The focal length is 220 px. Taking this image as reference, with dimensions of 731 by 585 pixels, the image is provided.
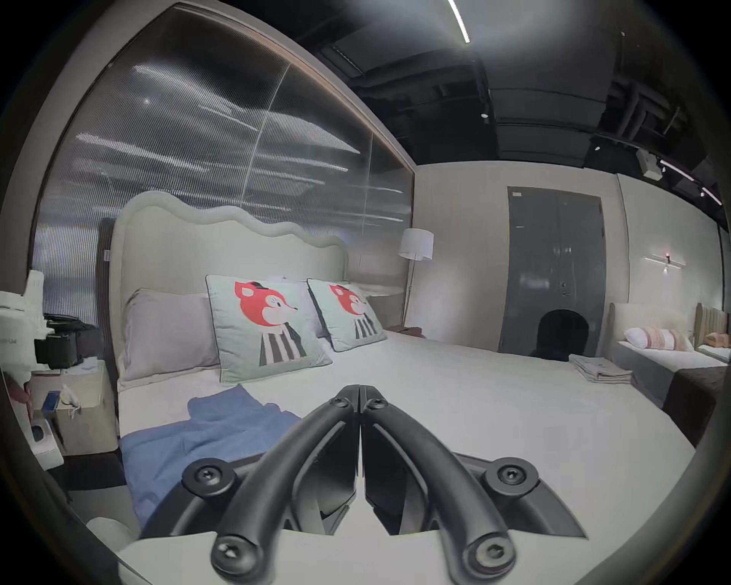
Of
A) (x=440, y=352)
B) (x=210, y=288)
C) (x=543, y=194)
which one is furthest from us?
(x=543, y=194)

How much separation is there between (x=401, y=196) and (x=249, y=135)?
2149 millimetres

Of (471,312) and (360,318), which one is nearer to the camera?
(360,318)

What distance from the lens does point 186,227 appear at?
0.724 metres

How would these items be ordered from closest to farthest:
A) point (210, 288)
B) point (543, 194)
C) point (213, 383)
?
1. point (213, 383)
2. point (210, 288)
3. point (543, 194)

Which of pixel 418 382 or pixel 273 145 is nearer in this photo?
pixel 418 382

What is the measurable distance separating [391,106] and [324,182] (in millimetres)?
2560

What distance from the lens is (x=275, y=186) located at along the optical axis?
1.152m

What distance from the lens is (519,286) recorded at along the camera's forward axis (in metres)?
2.261

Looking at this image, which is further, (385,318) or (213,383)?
(385,318)

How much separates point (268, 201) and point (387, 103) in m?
3.017

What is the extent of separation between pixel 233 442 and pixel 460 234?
9.890ft

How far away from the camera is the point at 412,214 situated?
3.050 metres

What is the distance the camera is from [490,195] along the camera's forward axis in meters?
2.418

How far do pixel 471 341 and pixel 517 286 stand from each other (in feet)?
3.038

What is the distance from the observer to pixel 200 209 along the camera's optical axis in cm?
77.9

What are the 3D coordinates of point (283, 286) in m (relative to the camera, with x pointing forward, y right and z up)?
(0.857, -0.339, 0.032)

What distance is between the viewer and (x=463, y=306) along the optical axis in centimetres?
262.8

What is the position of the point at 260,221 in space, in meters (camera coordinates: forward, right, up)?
(1.075, -0.588, 0.404)

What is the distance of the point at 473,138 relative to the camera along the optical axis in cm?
246.4

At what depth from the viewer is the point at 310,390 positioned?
57.8cm

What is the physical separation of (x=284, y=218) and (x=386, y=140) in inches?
73.06

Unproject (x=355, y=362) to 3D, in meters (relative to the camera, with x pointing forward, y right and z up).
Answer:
(0.856, -0.043, -0.279)
